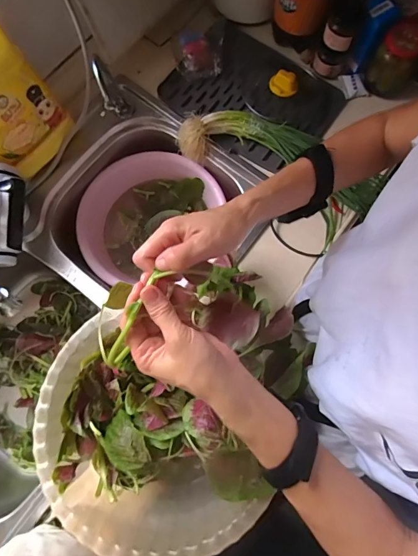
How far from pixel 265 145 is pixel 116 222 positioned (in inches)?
13.70

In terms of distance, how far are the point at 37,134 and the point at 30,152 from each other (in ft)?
0.12

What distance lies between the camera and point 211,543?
46.6 cm

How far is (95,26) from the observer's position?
584mm

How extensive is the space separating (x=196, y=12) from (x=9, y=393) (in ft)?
2.74

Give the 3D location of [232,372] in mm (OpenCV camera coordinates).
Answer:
(22, 82, 330)

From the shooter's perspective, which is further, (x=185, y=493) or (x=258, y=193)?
(x=185, y=493)

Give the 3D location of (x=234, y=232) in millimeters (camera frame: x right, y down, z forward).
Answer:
(26, -46, 351)

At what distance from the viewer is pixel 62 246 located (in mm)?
675

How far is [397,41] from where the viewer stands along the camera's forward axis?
21.89 inches

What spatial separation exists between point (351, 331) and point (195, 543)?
0.34 m

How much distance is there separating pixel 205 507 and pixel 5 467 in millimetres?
447

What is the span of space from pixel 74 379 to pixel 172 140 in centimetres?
45.6

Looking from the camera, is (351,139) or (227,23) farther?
(227,23)

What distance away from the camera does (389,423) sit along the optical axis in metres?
0.26

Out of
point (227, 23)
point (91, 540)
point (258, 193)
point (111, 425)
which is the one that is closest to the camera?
point (258, 193)

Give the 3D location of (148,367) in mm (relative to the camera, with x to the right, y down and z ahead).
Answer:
(-53, 79, 342)

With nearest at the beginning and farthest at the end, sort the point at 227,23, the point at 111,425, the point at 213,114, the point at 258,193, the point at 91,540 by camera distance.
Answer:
the point at 258,193 < the point at 91,540 < the point at 111,425 < the point at 213,114 < the point at 227,23

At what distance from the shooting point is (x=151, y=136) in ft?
2.27

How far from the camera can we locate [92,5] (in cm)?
55.2

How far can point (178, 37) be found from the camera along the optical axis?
0.66 metres

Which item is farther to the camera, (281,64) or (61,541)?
(281,64)

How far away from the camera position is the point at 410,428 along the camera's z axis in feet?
0.80
